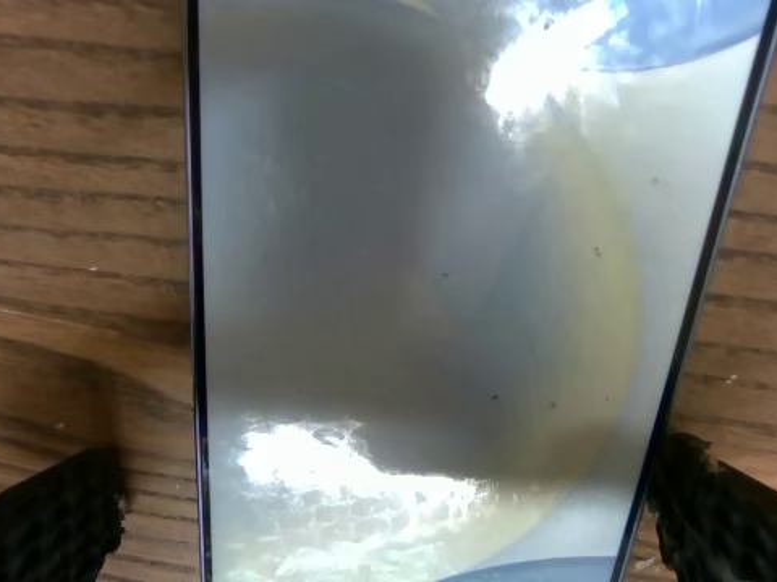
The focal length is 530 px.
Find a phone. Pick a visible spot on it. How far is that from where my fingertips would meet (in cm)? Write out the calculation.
Where the fingertips would meet: pixel (366, 478), depth ≈ 9.5 cm
Phone: pixel (465, 159), depth ≈ 7.3 cm
Forward = object depth − fingertip depth = 7.3 − 9.5 = -2.2 cm
Right of the fingertips ≈ 1.4 cm
Down from the fingertips ≈ -5.2 cm
Total distance = √(forward² + right² + down²) = √((-2.2)² + 1.4² + (-5.2)²) = 5.8 cm
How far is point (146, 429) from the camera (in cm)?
9.4
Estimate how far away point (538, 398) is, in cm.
8.3
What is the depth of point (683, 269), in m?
0.08
